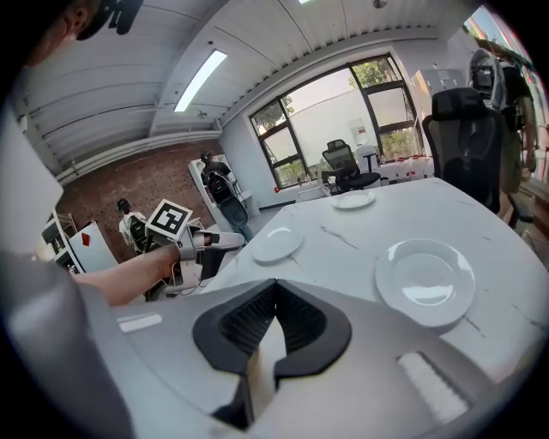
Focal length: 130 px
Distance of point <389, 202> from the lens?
Around 1.0 ft.
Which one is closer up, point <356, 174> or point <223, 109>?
It looks like point <356, 174> is nearer.
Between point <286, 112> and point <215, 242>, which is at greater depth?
That's point <286, 112>.
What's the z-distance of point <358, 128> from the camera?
The depth is 5.6 ft.
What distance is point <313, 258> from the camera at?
About 0.9 ft from the camera.
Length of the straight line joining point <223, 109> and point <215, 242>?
Roughly 12.1 ft.
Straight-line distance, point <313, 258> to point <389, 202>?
Approximately 1.0 ft.
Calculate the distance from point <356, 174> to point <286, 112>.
Roughly 6.9 ft in a straight line.
